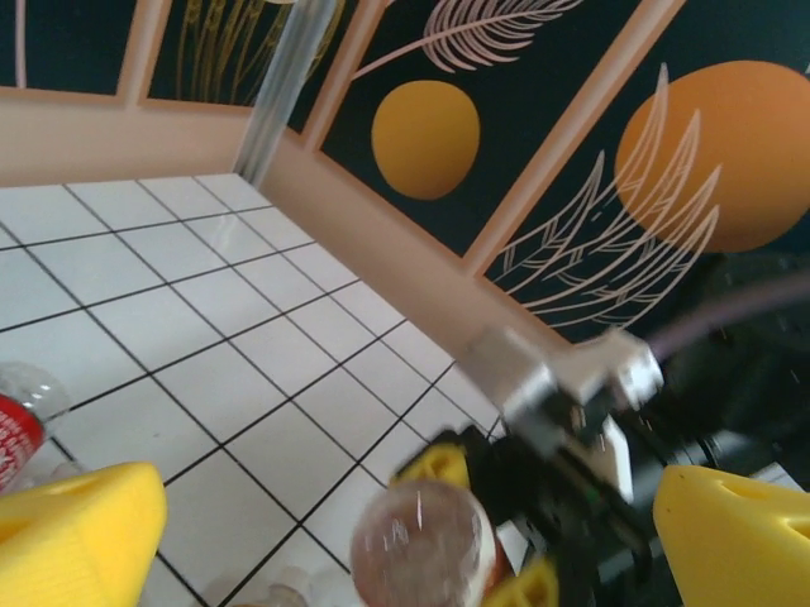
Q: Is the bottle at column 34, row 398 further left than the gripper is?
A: yes
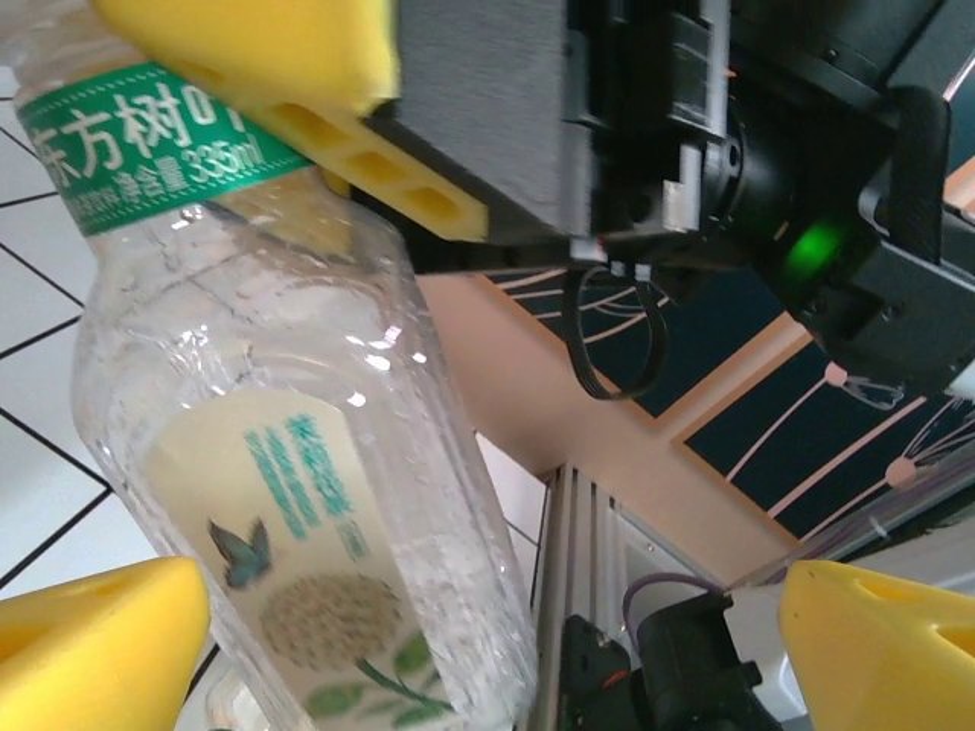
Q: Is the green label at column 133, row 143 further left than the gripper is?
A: yes
